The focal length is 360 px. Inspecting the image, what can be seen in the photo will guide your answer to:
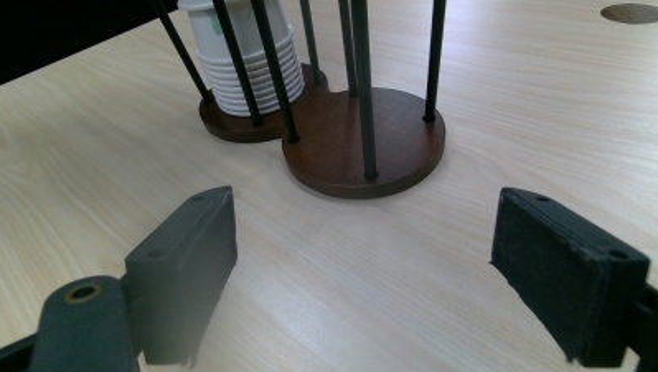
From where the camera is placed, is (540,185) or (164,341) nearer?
(164,341)

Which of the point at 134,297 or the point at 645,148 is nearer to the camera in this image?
the point at 134,297

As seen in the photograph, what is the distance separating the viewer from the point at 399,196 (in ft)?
0.67

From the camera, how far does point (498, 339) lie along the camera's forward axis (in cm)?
14.2

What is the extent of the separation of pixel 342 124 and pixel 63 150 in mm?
235

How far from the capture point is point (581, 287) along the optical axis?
6.7 cm

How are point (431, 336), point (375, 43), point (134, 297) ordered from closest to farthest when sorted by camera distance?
1. point (134, 297)
2. point (431, 336)
3. point (375, 43)

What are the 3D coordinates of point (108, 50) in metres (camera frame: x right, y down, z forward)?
(-0.284, -0.175, 0.459)

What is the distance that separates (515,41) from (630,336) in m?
0.32

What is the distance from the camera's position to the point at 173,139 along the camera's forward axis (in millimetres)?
284

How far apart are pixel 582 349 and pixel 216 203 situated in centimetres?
8.0

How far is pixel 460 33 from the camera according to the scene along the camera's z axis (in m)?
0.34

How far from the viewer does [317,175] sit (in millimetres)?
213

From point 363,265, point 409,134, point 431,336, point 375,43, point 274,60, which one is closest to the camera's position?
point 431,336

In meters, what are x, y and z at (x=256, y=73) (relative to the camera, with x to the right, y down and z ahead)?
(-0.050, -0.078, 0.246)

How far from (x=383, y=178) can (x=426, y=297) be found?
0.230 ft

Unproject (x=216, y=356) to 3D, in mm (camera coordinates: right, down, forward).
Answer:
(-48, 74, 155)

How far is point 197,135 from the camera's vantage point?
283 mm

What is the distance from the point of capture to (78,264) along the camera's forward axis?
0.20 m

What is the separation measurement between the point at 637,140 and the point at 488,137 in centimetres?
8.2

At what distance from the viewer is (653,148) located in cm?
20.2

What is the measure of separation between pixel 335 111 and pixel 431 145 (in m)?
0.08

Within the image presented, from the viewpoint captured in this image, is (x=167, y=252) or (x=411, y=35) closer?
(x=167, y=252)
